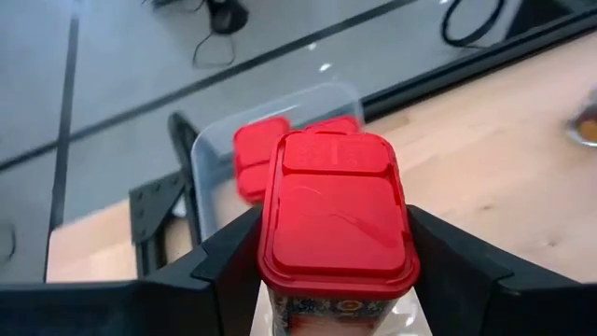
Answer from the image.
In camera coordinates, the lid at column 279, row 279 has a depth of 8.2 cm.
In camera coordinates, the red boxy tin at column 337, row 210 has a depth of 9.3 cm.
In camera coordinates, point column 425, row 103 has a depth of 31.9 cm.
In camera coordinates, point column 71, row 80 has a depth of 192.8 cm.
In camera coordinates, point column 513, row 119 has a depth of 29.1 cm.
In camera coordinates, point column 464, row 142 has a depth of 29.0 cm.
